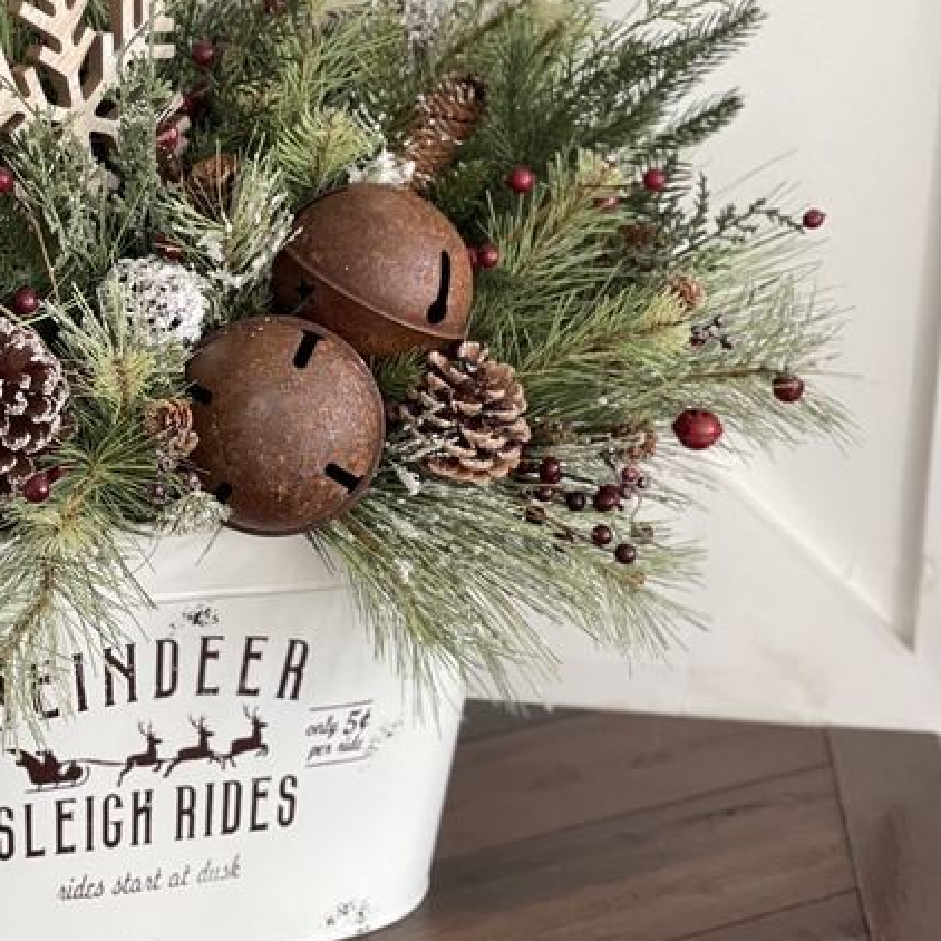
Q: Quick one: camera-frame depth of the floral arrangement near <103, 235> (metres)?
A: 1.187 metres
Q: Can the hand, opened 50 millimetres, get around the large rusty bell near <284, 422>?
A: No
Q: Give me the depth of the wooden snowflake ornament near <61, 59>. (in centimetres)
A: 117.4 centimetres
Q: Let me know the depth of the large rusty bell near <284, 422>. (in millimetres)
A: 1128 millimetres
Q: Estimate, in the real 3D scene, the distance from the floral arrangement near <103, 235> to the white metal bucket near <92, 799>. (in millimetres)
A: 248 millimetres
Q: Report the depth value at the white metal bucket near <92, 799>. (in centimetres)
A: 122.2 centimetres
